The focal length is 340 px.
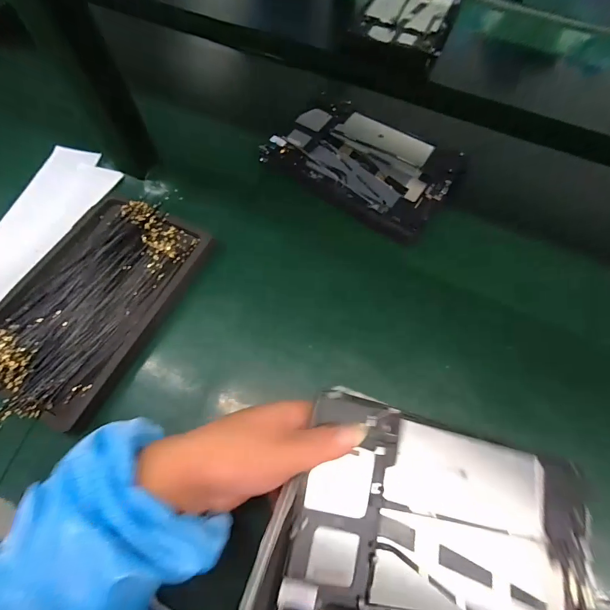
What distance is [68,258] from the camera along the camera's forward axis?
0.390 m

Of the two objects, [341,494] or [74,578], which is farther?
[341,494]

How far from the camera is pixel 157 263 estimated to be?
1.282 feet

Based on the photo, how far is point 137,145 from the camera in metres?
0.427

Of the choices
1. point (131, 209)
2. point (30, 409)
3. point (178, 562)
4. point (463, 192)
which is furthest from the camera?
point (463, 192)

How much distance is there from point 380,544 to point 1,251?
47.6 cm

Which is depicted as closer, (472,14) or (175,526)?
(175,526)

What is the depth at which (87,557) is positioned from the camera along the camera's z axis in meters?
0.174

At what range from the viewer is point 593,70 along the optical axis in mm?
900

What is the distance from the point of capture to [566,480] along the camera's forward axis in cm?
28.4

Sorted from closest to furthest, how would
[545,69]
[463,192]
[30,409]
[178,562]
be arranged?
[178,562] → [30,409] → [463,192] → [545,69]

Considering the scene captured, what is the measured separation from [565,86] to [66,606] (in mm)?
1393

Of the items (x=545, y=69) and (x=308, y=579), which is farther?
(x=545, y=69)

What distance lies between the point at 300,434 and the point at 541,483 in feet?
0.683

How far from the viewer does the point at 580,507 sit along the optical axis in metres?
0.279

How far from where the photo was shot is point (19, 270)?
14.83 inches

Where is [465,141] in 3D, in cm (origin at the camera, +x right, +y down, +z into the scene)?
(31.8, -32.4, 68.0)

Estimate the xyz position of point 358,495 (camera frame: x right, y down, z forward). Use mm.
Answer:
(36, 128, 231)

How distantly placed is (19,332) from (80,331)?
0.058 metres

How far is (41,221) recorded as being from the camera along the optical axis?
40.0 cm

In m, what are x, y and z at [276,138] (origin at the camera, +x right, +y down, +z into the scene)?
(-0.038, -0.227, 0.468)

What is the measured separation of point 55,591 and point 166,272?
287mm

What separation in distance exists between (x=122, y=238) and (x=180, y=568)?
0.339 meters
